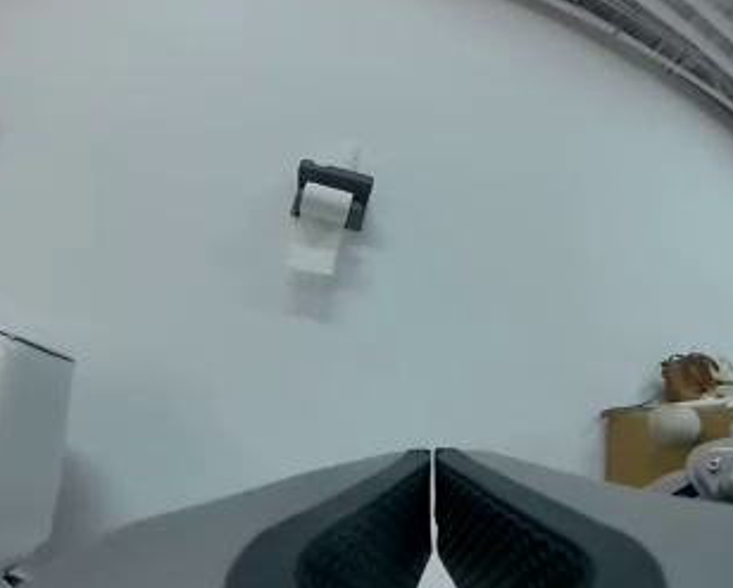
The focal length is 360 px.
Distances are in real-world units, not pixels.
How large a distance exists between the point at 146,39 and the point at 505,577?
4.621 ft

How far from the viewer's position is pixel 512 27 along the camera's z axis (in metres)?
1.30

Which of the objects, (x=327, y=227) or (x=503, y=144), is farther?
(x=503, y=144)

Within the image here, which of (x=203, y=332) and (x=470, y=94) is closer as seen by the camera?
(x=203, y=332)

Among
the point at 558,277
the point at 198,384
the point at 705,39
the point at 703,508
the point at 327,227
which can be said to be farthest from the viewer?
the point at 705,39

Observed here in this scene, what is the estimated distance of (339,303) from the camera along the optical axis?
0.79m

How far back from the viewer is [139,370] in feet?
2.24

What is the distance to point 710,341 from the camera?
97.6 centimetres

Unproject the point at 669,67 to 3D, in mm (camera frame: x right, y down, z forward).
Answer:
(1930, -1508, 1583)

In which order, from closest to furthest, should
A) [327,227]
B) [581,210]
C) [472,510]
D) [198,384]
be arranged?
[472,510] < [198,384] < [327,227] < [581,210]

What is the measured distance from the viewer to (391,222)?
87.3 cm

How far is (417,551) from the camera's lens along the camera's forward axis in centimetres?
9.7

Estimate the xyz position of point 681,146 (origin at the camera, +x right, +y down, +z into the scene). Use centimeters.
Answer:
(161.1, -77.8, 134.1)

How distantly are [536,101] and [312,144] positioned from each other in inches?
34.89

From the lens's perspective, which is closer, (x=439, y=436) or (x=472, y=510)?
(x=472, y=510)

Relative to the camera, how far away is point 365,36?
1072 millimetres

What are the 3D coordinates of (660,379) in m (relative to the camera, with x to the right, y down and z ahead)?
(0.904, 0.283, 0.880)

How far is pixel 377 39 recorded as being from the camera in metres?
1.08

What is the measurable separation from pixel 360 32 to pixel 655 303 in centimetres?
138.5

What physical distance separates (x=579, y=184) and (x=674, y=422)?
2.780 feet

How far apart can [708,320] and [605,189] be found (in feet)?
2.20

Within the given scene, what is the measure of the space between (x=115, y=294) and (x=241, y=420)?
0.38 meters

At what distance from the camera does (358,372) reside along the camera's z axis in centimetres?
75.3
